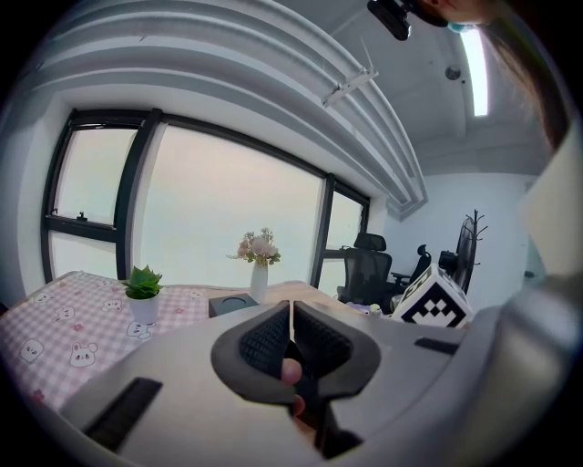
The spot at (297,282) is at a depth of 93 centimetres.
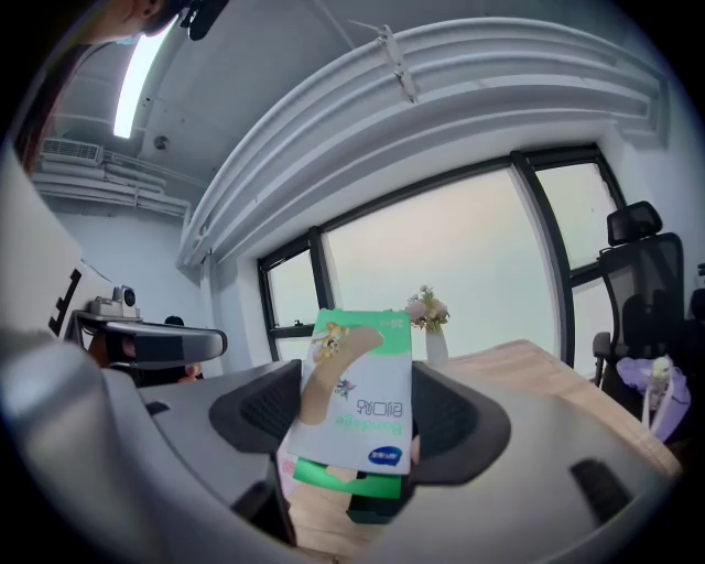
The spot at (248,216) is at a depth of 138 centimetres.
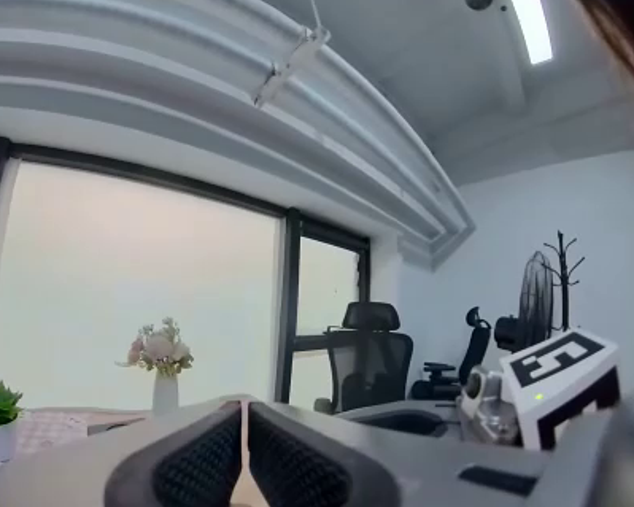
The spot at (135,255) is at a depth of 94 centimetres.
